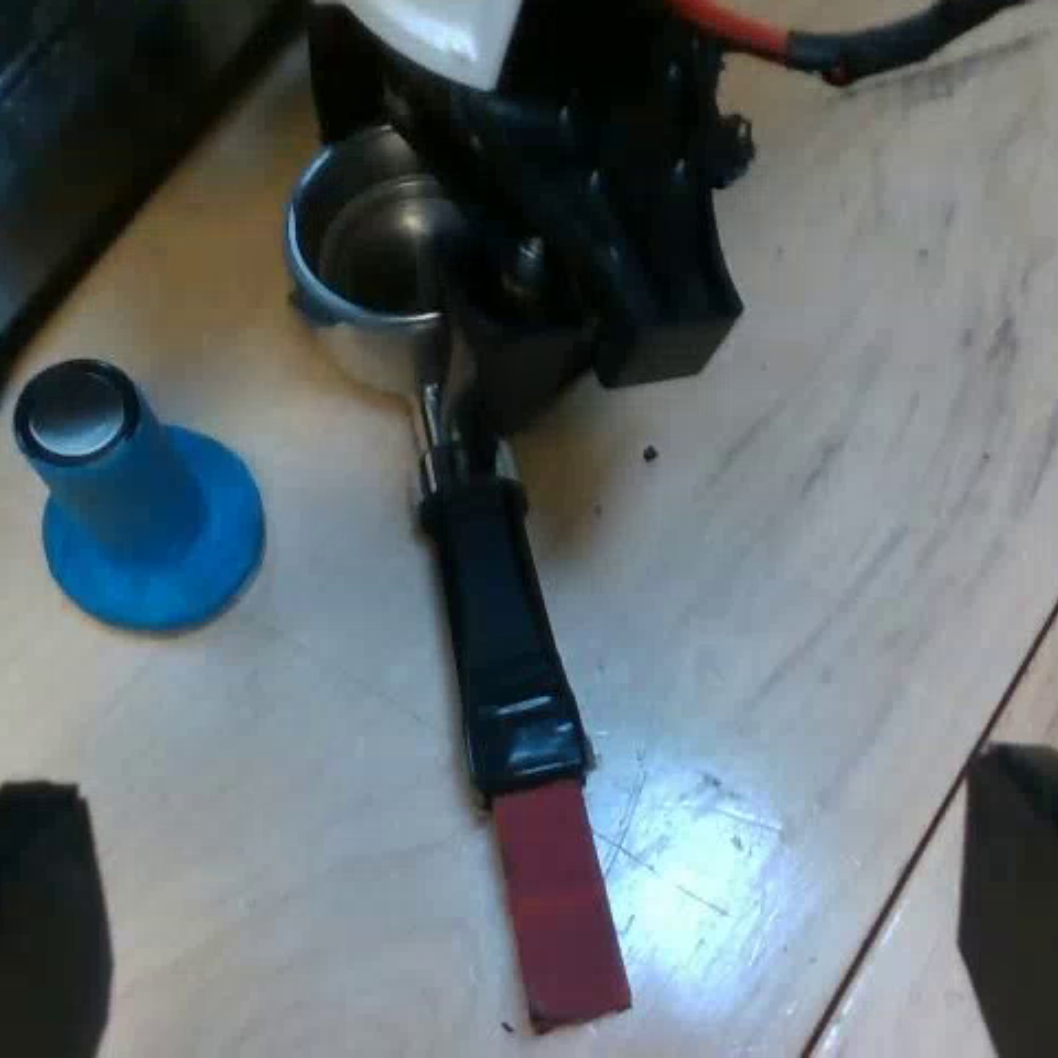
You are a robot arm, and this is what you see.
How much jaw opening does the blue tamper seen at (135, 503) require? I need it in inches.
1.8

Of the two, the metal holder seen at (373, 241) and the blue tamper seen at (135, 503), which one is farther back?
metal holder

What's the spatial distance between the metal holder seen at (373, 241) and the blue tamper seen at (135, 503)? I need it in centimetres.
9.7

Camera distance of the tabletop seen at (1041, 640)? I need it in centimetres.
31.3

